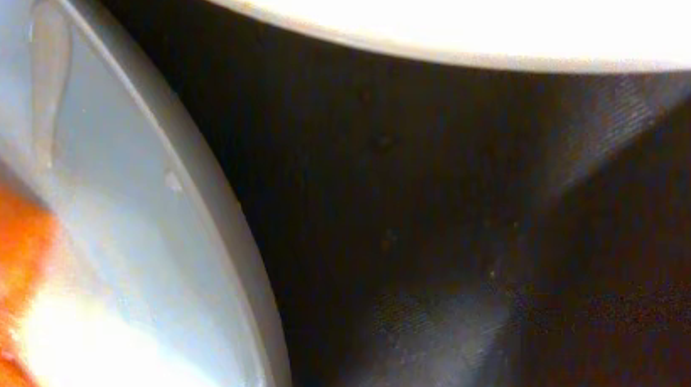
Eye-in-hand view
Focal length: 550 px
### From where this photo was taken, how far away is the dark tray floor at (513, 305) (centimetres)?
8.3 centimetres

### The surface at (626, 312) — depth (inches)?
3.1 inches

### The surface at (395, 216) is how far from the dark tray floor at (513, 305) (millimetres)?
22 millimetres

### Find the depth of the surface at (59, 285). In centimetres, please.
10.6 centimetres

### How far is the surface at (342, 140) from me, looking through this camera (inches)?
3.3 inches

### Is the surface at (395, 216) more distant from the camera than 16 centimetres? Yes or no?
No

